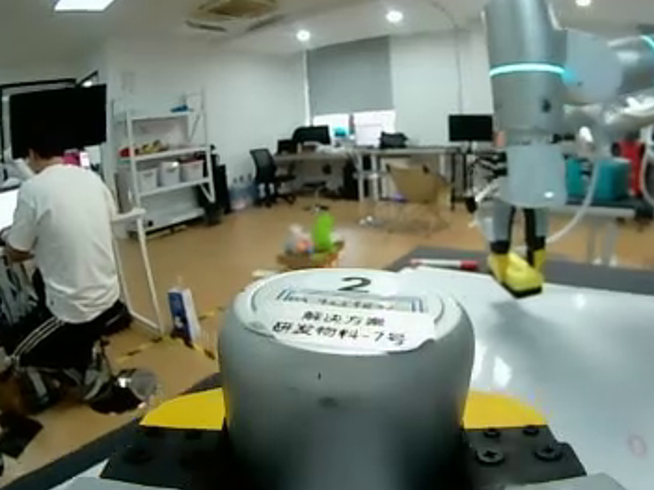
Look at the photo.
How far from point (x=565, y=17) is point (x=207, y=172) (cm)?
Just about 502.2 cm.
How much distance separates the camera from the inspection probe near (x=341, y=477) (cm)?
6.5 cm or so.
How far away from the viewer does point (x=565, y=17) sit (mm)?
Around 3592 mm.
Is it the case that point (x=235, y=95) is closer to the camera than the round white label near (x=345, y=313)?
No.
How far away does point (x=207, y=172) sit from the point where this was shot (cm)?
Estimated at 495.0 cm.
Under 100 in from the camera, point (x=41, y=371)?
Yes.
